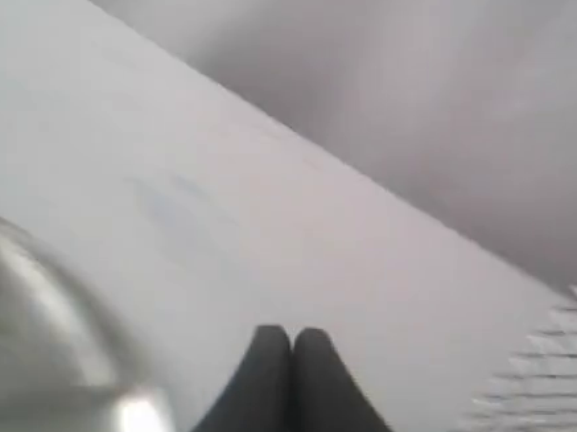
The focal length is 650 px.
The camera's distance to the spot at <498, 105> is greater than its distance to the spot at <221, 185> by 13 centimeters.
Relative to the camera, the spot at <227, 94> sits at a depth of 63 centimeters.
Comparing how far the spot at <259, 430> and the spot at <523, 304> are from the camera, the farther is the spot at <523, 304>.
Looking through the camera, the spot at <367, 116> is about 67 centimeters away.
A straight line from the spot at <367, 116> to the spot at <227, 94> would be 15 centimeters long.
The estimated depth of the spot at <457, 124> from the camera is 65 centimeters.
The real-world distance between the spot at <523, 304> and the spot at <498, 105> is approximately 19 centimeters.
